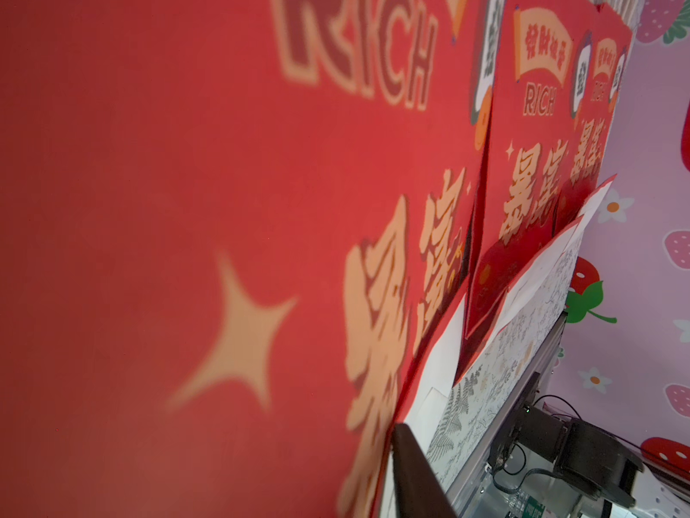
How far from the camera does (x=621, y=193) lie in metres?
0.503

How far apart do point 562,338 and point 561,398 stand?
0.158 m

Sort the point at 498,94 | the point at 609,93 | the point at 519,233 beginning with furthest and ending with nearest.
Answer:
the point at 609,93
the point at 519,233
the point at 498,94

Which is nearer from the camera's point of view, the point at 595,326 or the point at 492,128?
the point at 492,128

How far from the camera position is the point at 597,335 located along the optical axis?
0.583 meters

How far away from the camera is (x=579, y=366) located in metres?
0.626

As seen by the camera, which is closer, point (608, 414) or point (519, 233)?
point (519, 233)

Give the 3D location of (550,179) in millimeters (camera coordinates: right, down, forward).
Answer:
(183, -66, 248)

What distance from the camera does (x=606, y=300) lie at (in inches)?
21.86

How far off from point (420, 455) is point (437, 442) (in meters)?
0.203

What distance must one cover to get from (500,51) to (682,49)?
1.864 feet

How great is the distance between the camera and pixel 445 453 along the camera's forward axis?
266 millimetres

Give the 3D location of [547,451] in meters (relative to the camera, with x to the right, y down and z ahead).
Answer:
(0.298, 0.264, 0.397)

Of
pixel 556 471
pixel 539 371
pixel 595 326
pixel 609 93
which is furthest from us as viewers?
pixel 595 326

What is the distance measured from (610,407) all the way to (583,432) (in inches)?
13.74

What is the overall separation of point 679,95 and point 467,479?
0.626 meters

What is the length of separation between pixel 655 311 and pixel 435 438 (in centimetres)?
57.9

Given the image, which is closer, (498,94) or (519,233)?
(498,94)

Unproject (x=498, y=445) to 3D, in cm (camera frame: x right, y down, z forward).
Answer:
(22.3, 25.2, 39.5)

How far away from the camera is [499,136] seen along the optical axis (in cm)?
14.9

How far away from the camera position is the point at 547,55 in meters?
0.168

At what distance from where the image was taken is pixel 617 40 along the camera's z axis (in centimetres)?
30.3

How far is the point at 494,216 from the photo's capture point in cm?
16.7
